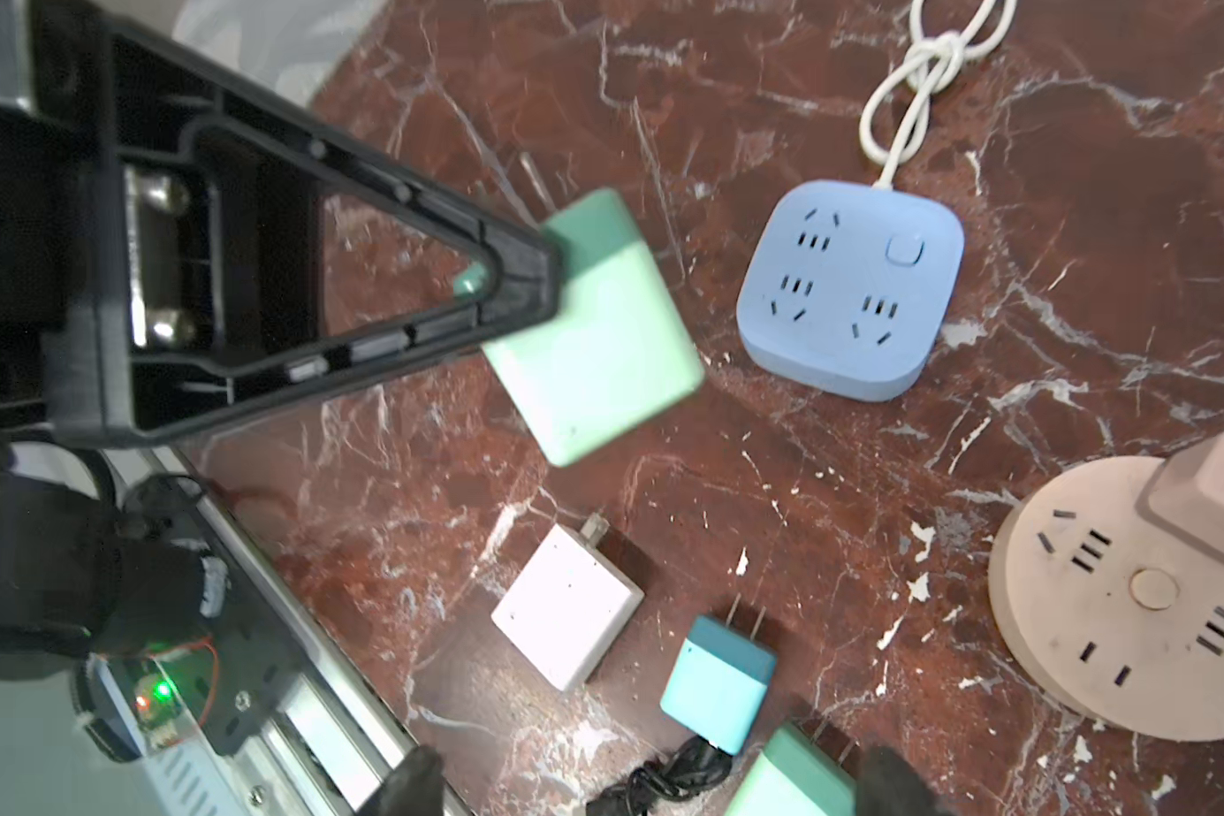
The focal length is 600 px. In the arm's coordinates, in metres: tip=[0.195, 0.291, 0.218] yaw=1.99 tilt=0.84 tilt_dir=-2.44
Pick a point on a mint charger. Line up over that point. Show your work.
Mint charger: at (597, 337)
Going straight down, the gripper lands at: (764, 695)
Gap right in the picture ~ -0.011 m
Gap up in the picture ~ 0.076 m
Picture right, in the arm's axes = (cos(yaw), sin(yaw)) = (cos(1.99), sin(1.99)) = (-0.407, 0.913)
Picture up, in the arm's axes = (-sin(yaw), cos(yaw)) = (-0.913, -0.407)
Move = gap right * picture right + gap up * picture up = -0.011 * (-0.407, 0.913) + 0.076 * (-0.913, -0.407) = (-0.065, -0.041) m
New position = tip + move = (0.195, 0.291) + (-0.065, -0.041) = (0.130, 0.250) m
Length of the move = sqrt((-0.065)**2 + (-0.041)**2) = 0.077 m
Lined up to begin with (within 0.02 m)? 0.077 >= 0.02, so no
